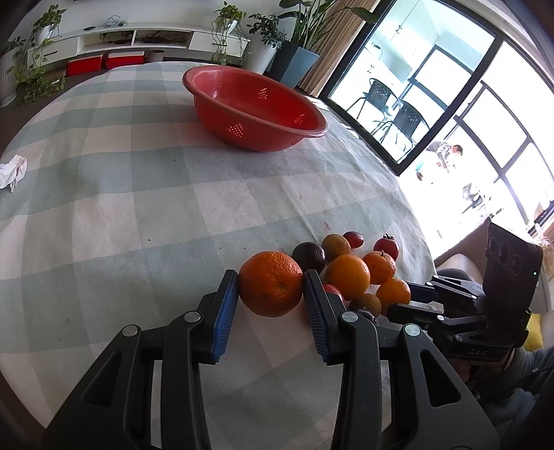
I want the one farther from the camera, pixel x=342, y=60 or pixel x=386, y=281.
=> pixel x=342, y=60
Camera-to-pixel x=124, y=235 range? I need it in millimetres. No need to be exact.
=> 126 millimeters
What's the depth of pixel x=245, y=183 in this frame? I need it in millimetres. No need to be exact.
=> 211 millimeters
Please tell me the depth of pixel x=101, y=195 as seen from the camera. I need it in millimetres. No need to be exact.
=> 131 millimeters
Distance of pixel x=295, y=83 from the lens? I need it in millimetres. No need to be exact.
=> 2054 millimeters
distance camera pixel x=326, y=287
I need it in millimetres. No need to be exact.
=> 148 millimeters
